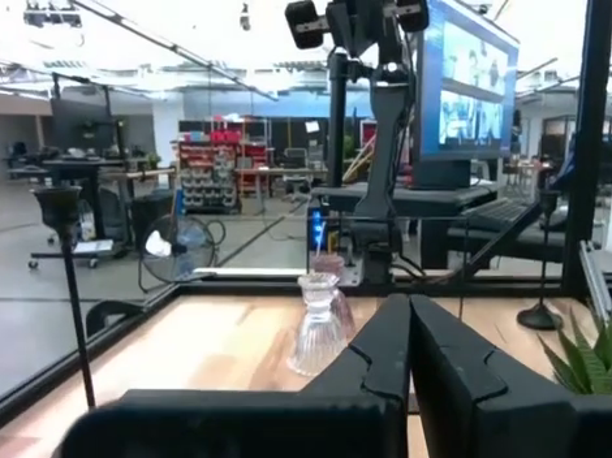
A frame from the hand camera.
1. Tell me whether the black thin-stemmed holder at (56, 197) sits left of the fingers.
Yes
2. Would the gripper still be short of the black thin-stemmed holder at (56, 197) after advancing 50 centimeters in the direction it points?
No
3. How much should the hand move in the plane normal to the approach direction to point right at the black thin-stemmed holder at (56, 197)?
Left: 24.7 centimeters, down: 2.3 centimeters
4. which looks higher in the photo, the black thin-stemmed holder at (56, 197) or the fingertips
The black thin-stemmed holder at (56, 197)
